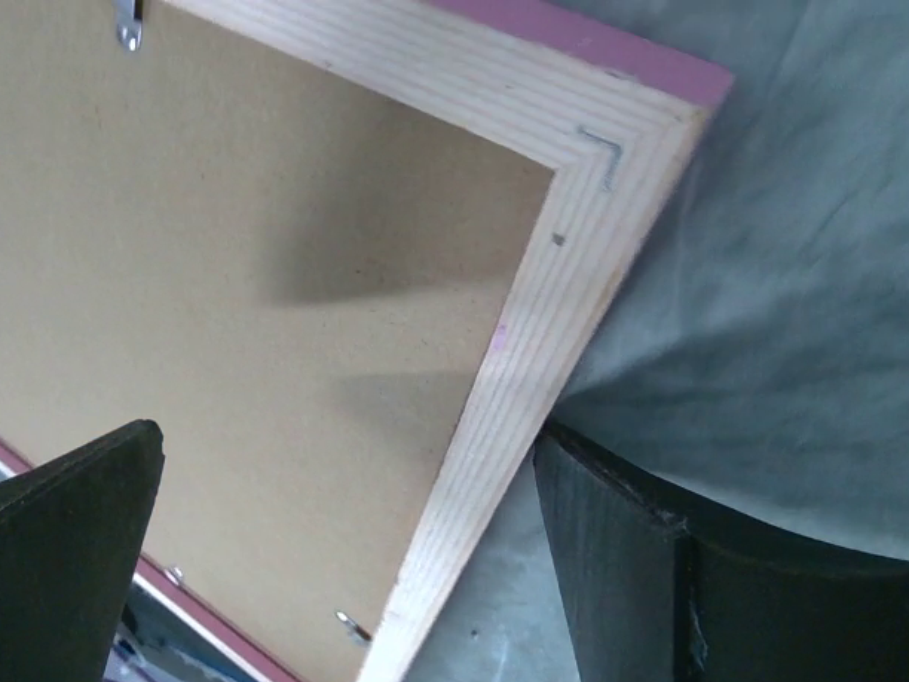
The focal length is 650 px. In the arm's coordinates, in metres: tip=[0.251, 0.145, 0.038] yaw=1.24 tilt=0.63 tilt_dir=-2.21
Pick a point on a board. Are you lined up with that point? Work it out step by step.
Board: pixel (170, 234)
Going straight down, the gripper lands at: (393, 388)
Gap right in the image ≈ -0.073 m
Gap up in the image ≈ 0.021 m
Image right, in the arm's axes = (cos(yaw), sin(yaw)) = (cos(1.24), sin(1.24)) = (0.325, 0.946)
Image up, in the arm's axes = (-sin(yaw), cos(yaw)) = (-0.946, 0.325)
Move = gap right × image right + gap up × image up = -0.073 × (0.325, 0.946) + 0.021 × (-0.946, 0.325) = (-0.044, -0.062) m
Target = tip + move = (0.251, 0.145) + (-0.044, -0.062) = (0.207, 0.083) m
Length of the move = √((-0.044)² + (-0.062)²) = 0.076 m
Lined up (within 0.02 m)? 0.076 ≥ 0.02, so no
